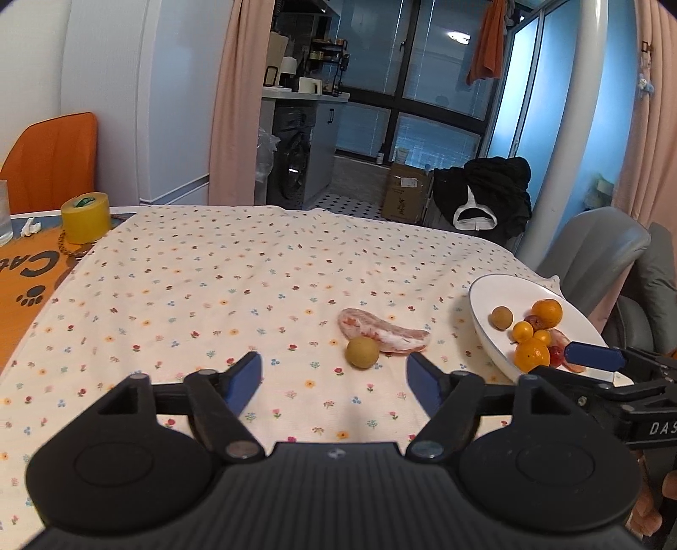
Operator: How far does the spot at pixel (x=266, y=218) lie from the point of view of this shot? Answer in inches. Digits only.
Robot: 18.4
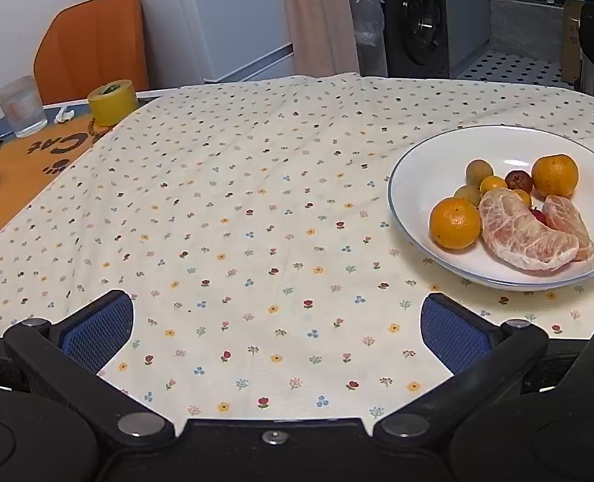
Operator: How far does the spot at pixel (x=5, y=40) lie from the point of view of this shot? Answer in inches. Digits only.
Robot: 43.5
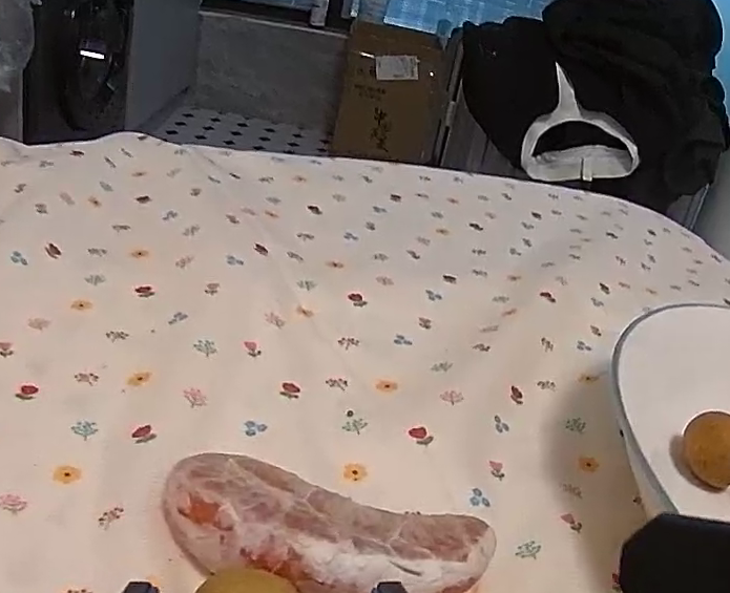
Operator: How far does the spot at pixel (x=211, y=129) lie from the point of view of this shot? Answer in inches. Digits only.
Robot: 98.5
